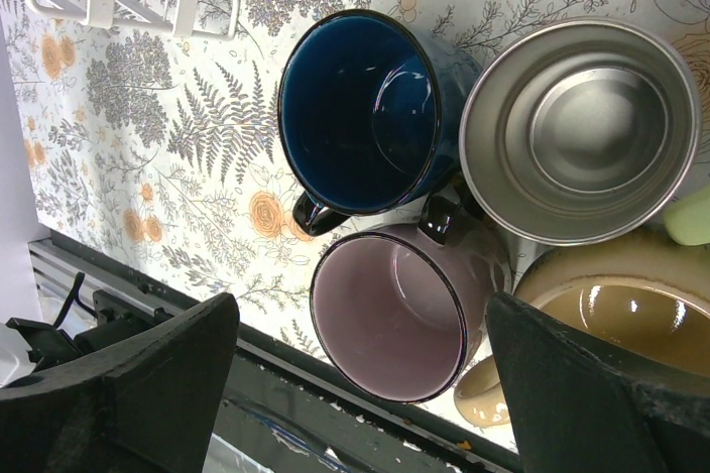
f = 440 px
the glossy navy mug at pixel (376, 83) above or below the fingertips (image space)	above
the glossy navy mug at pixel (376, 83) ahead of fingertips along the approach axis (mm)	161
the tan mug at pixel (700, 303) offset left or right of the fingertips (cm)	10.8 to the right
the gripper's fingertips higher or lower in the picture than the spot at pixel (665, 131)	lower
